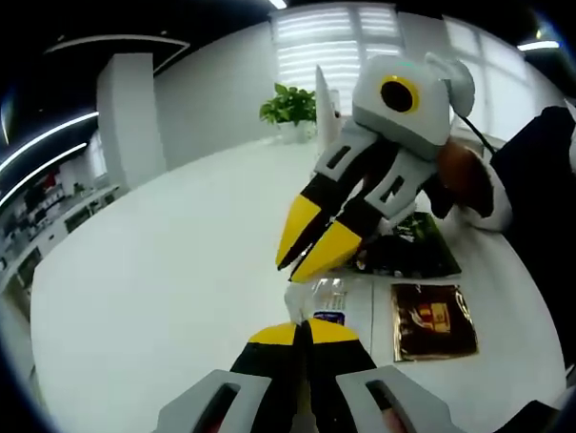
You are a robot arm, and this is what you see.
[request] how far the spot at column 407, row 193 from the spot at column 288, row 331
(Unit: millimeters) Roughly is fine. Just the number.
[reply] 110
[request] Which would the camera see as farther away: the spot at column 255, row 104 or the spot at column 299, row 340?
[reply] spot at column 255, row 104
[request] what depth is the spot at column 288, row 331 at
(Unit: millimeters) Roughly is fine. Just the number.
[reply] 90
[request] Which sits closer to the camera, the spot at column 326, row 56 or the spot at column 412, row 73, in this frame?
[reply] spot at column 412, row 73
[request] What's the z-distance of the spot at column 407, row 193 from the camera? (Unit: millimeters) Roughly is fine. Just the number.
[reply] 114
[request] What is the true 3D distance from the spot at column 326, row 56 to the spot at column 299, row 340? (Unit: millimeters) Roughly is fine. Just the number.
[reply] 2664
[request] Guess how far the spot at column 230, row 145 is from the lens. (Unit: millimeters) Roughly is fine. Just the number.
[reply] 2651
